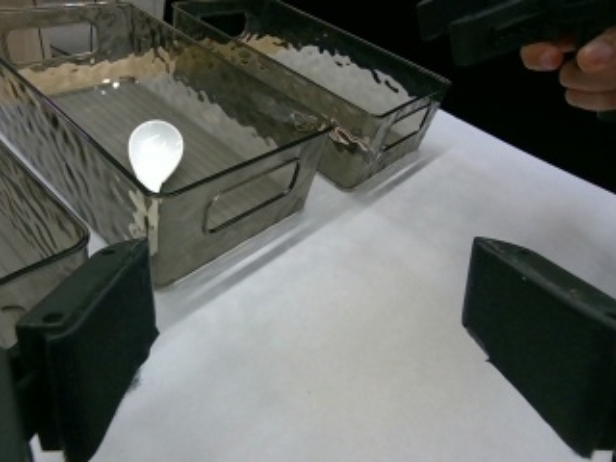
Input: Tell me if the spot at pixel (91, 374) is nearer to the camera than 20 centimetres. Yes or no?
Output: yes
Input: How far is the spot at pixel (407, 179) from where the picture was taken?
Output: 42.1 centimetres
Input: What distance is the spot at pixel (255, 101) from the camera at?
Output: 33.9 centimetres
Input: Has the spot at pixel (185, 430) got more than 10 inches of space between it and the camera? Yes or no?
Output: no
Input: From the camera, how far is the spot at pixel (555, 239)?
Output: 40.9 centimetres
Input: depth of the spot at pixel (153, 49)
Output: 39.3 centimetres
